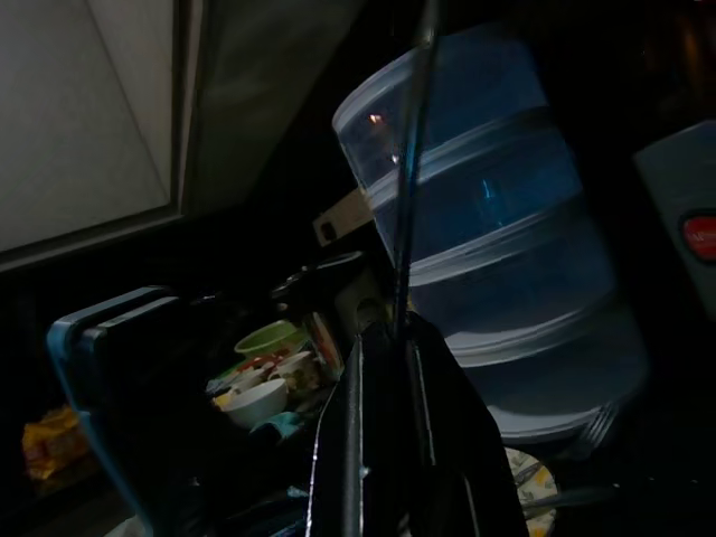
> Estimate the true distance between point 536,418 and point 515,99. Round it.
33 centimetres
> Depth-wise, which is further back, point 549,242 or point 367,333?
point 549,242
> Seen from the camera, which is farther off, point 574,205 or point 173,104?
point 173,104
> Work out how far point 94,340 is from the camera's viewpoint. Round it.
16 centimetres
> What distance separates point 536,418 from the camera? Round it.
47 centimetres
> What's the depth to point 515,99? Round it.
45 centimetres
